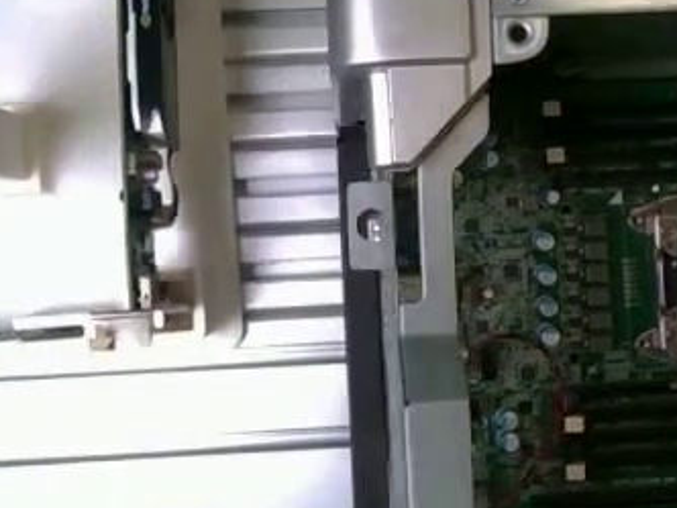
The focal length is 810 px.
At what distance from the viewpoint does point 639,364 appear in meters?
0.36

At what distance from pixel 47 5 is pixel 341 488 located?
0.26 m

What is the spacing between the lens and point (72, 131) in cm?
37.0

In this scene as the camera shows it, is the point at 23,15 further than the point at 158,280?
Yes

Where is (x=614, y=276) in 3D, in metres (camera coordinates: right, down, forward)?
(0.125, 0.010, 0.359)

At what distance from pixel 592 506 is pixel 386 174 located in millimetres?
216

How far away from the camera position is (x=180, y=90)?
37.1 cm

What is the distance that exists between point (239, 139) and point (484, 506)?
0.662 ft

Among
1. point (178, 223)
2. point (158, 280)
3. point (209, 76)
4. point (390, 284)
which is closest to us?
point (390, 284)

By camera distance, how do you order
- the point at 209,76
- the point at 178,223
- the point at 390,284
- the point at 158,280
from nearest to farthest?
1. the point at 390,284
2. the point at 158,280
3. the point at 178,223
4. the point at 209,76

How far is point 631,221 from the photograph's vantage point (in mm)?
358

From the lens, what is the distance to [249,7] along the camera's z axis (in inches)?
14.90

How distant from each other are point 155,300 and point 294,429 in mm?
99

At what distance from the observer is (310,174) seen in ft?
1.24

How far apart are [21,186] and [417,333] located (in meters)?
0.23

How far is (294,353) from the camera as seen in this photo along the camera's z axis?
37.8 cm

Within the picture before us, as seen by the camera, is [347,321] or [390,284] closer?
[390,284]

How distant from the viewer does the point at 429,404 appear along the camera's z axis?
0.21 m

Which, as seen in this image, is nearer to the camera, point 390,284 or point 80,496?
point 390,284

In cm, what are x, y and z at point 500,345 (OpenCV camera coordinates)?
(7.3, 4.1, 36.0)

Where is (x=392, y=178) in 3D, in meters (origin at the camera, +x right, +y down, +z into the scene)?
(0.015, -0.021, 0.224)

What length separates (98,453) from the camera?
1.251 ft

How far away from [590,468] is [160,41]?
0.845ft
